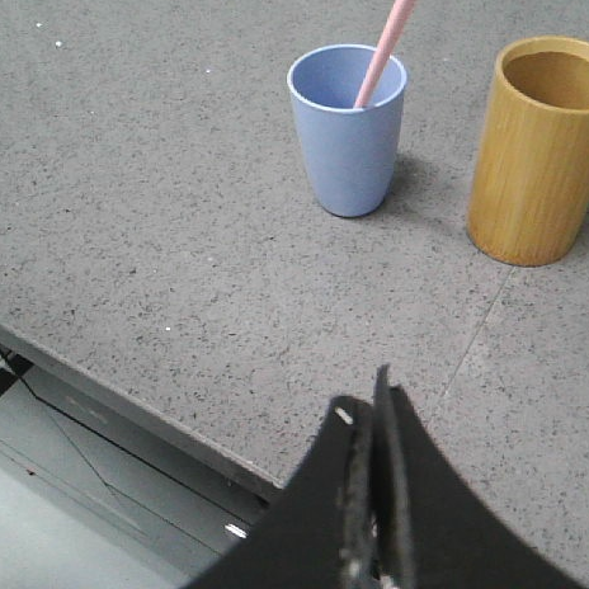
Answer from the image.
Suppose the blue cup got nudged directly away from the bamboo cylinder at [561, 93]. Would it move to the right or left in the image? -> left
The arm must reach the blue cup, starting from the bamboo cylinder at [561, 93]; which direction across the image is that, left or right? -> left
